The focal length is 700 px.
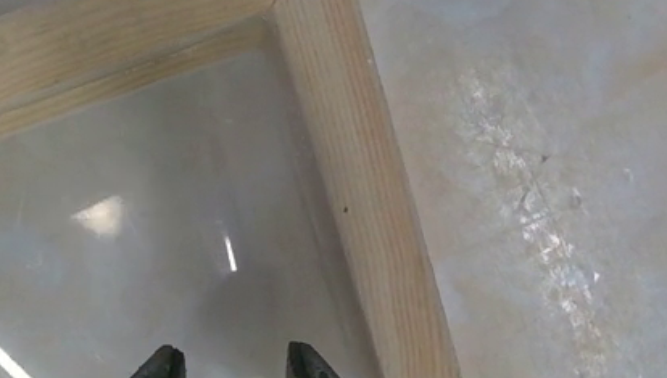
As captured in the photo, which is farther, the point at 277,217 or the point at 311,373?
the point at 277,217

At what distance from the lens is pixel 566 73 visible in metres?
0.149

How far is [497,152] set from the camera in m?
0.151

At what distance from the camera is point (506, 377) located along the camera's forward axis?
0.158 m

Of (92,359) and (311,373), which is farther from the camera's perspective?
(92,359)

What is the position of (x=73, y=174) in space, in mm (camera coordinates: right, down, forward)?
(-58, -3, 150)

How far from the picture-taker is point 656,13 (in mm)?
147

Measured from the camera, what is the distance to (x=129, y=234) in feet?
0.499

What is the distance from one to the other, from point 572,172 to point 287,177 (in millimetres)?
59

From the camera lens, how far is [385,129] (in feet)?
0.493

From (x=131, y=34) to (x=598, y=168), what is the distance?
0.332ft

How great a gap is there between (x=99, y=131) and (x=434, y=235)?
0.076m

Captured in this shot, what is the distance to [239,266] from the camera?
0.154m

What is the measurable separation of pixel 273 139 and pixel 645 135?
0.076 meters

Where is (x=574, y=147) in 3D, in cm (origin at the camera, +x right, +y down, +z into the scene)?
(4.9, -0.8, 15.1)

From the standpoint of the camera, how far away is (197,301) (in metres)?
0.155

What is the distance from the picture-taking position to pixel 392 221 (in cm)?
15.3

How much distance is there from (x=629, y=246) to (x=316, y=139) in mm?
70

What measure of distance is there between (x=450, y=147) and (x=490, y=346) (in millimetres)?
45

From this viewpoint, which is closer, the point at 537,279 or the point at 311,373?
the point at 311,373

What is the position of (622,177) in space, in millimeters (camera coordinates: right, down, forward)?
(59, -2, 152)
